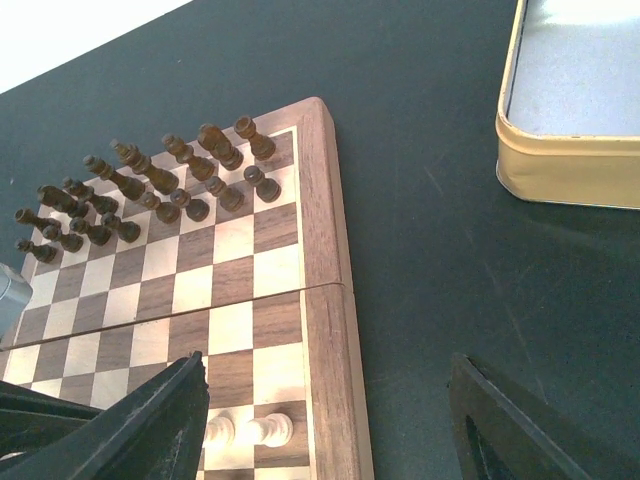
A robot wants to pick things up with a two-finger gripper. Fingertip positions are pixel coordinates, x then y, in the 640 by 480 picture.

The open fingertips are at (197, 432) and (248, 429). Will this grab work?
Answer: Yes

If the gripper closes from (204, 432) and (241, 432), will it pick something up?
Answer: Yes

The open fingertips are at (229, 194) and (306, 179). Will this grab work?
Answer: No

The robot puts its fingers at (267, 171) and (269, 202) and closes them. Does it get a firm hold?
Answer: Yes

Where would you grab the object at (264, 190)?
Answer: [[247, 207], [285, 169]]

